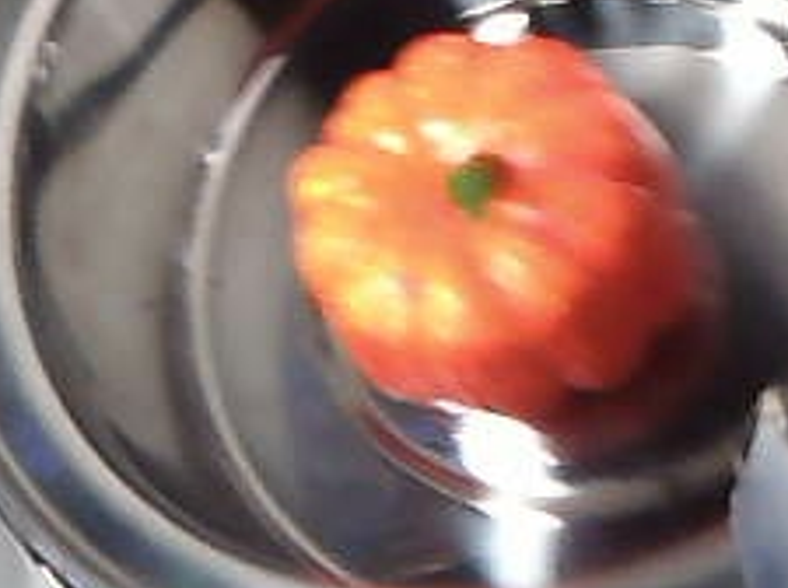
**Question:** Edge to edge, how wide is the orange pumpkin?
**Answer:** 7.2 cm.

**Question:** Give the depth of the orange pumpkin relative to the camera.
**Answer:** 30.1 cm.

